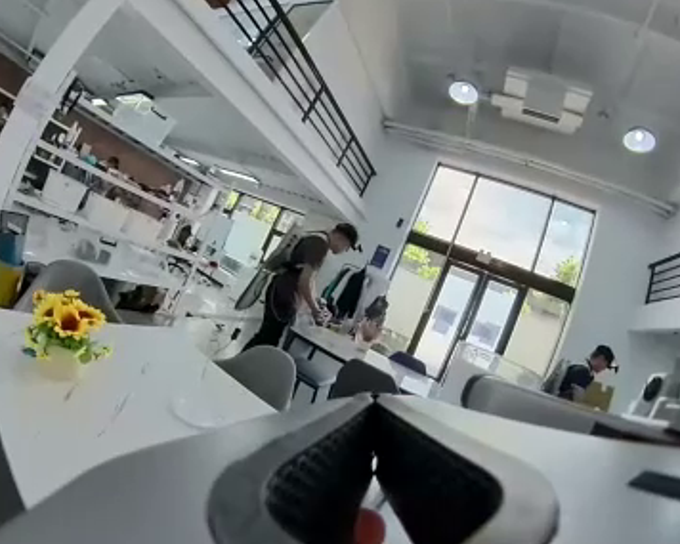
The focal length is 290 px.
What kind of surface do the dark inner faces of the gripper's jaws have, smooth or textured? Textured
Measure the straight-line distance from pixel <128, 178> to the point at <216, 411>. Report lengths in m. Answer in JSON. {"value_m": 2.71}
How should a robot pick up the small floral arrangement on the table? Gently by its pot, keeping it upright
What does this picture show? A bright, high-ceilinged room with white tables, gray chairs, a pot of yellow flowers, and two people in dark clothes and caps, seen past a gripper's jaws.
For this image, determine the depth of the point at <216, 411>. Report lengths in m. Answer in JSON. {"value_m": 0.74}
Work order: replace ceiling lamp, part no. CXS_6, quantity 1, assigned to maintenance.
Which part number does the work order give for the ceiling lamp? CXS_6
